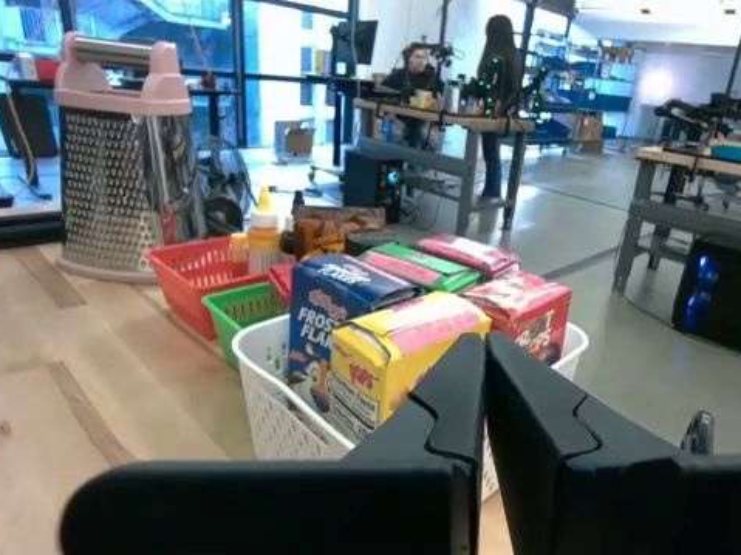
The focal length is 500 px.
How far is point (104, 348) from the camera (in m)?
0.41
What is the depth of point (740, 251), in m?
1.85
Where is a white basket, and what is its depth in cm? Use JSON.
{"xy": [296, 436], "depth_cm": 25.4}
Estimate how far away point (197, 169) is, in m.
0.59
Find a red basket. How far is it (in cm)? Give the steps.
Position in the image: (192, 262)
Opposite edges: (170, 306), (228, 245)
Size in the image = sqrt((228 - 170)^2 + (306 - 245)^2) = 84 px
True size: about 8.4 cm
Distance = focal length * true size / size in the image = 500 * 8.4 / 84 = 50.0 cm
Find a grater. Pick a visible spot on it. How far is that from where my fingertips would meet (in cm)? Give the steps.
Where the fingertips would meet: pixel (496, 363), depth: about 10.9 cm
Grater: pixel (130, 204), depth: about 52.9 cm
Ahead = object depth - fingertip depth = 52.9 - 10.9 = 42.0 cm
Right of the fingertips: about -34.8 cm
Down from the fingertips: about -9.6 cm
Total distance = sqrt(ahead^2 + right^2 + down^2) = sqrt(42.0^2 + (-34.8)^2 + (-9.6)^2) = 55.4 cm
